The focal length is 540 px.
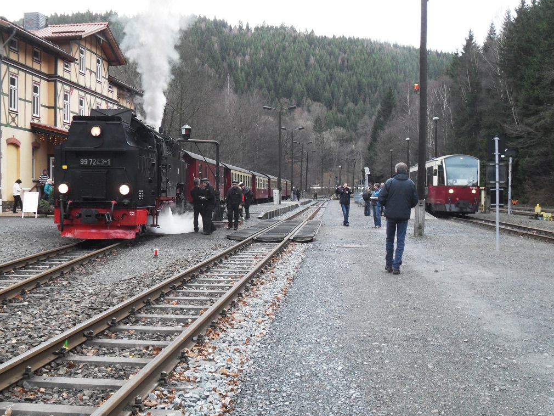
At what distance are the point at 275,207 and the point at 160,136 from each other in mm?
20984

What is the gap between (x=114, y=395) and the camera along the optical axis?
142 inches

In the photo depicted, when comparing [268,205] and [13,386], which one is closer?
[13,386]

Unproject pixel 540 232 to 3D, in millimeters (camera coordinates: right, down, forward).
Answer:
(9022, 856, 18546)

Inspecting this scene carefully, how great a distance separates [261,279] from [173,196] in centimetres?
944

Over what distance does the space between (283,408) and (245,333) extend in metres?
2.01

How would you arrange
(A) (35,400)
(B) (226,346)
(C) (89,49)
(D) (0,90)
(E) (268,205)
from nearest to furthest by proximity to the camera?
(A) (35,400) → (B) (226,346) → (D) (0,90) → (C) (89,49) → (E) (268,205)

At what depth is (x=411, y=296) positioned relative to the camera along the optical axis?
25.9 feet

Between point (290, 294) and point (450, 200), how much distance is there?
68.8 feet

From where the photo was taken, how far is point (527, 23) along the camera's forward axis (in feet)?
157

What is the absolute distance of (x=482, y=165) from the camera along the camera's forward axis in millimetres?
52570

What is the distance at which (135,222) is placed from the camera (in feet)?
43.2

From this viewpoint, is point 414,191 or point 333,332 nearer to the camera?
point 333,332

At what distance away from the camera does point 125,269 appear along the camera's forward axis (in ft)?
33.5

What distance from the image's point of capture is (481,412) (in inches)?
150

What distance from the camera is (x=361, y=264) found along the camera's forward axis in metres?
11.1

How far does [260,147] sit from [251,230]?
6150 centimetres

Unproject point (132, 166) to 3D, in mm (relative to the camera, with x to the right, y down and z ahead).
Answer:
(-3537, -1012, 13173)

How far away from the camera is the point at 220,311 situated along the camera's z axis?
257 inches

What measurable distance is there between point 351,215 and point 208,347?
27.3 metres

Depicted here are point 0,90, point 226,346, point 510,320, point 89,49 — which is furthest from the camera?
point 89,49

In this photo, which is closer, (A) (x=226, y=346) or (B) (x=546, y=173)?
(A) (x=226, y=346)

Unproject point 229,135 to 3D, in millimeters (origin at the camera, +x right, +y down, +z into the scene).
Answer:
(-4942, -7557, 56154)
